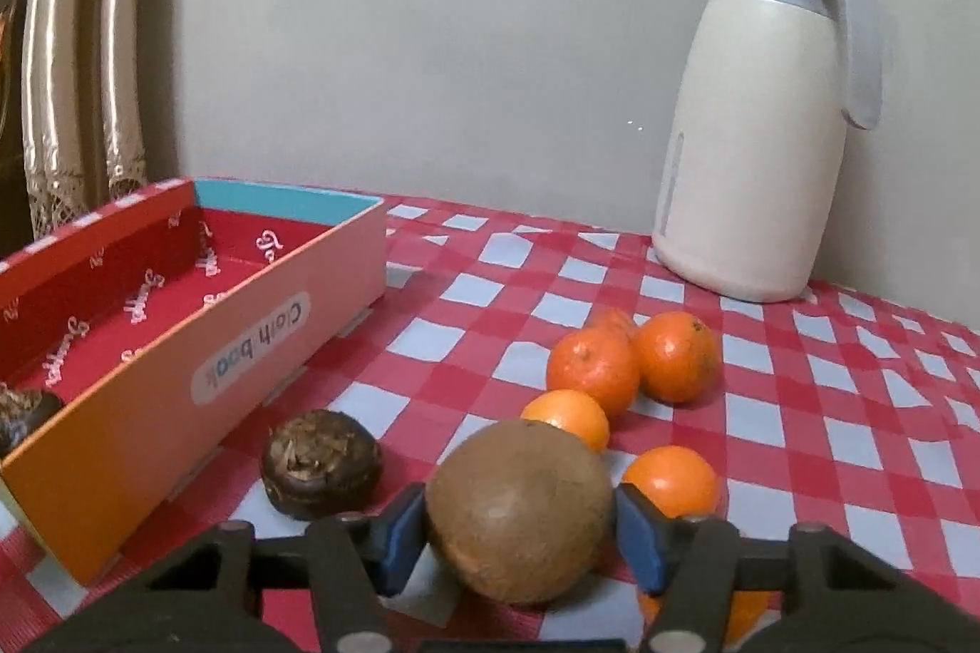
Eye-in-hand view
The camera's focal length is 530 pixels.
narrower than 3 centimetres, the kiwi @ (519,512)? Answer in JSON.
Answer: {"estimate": false}
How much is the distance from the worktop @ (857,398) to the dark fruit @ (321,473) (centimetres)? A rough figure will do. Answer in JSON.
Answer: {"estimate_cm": 27}
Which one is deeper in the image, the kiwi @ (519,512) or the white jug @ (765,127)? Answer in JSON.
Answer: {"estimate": "white jug"}
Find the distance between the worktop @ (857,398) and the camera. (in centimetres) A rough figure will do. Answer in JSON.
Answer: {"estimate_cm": 26}
